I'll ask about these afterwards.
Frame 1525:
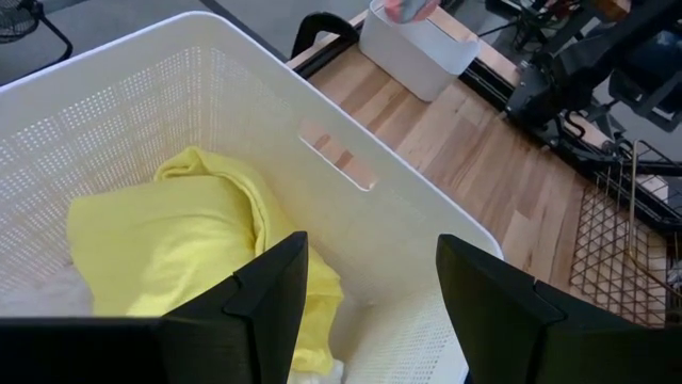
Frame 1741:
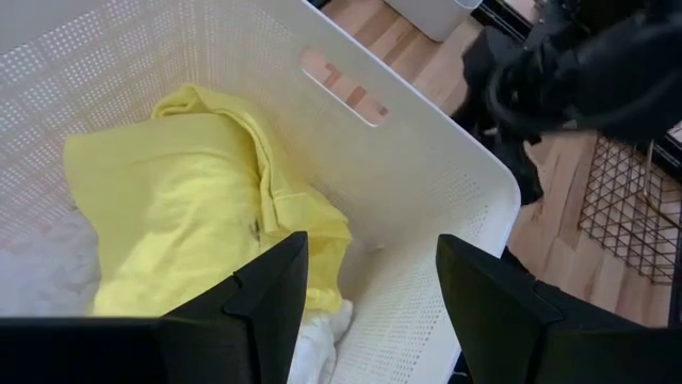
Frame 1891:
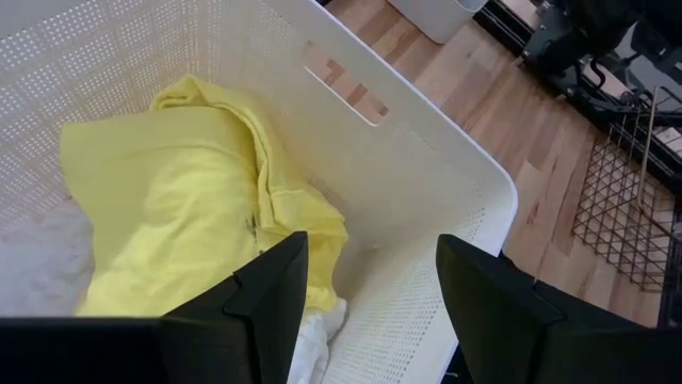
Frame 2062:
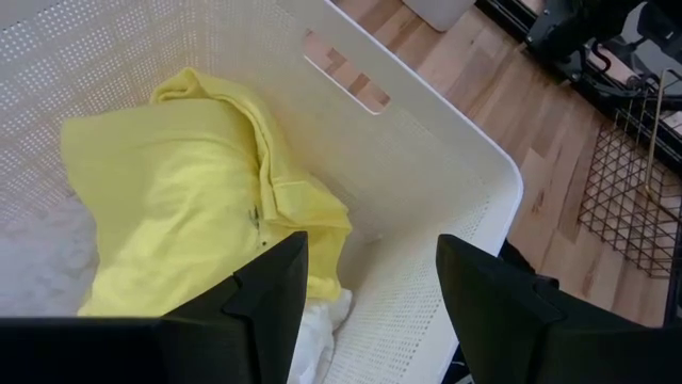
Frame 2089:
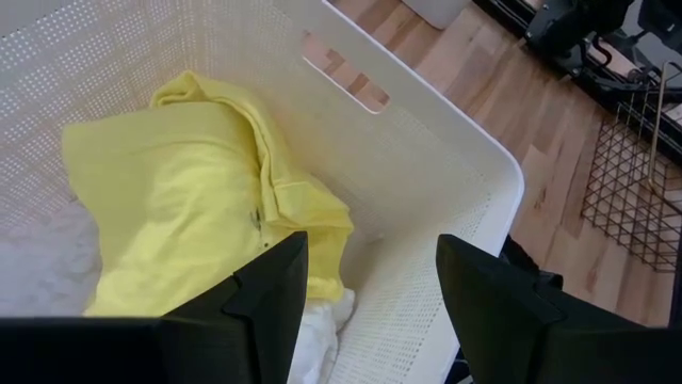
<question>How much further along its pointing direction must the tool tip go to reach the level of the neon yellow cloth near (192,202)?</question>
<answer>11.4 cm along the approach axis.</answer>
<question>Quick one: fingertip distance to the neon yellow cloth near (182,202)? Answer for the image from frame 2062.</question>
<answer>Around 16.3 cm, I'd say.</answer>
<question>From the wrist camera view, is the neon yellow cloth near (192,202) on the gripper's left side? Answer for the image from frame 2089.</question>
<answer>yes</answer>
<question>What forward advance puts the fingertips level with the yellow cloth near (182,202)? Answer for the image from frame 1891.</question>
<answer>About 11.5 cm.</answer>
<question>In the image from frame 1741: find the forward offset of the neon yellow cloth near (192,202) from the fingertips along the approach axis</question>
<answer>The neon yellow cloth near (192,202): 11.9 cm.</answer>
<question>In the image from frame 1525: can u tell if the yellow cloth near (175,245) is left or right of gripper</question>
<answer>Left!</answer>
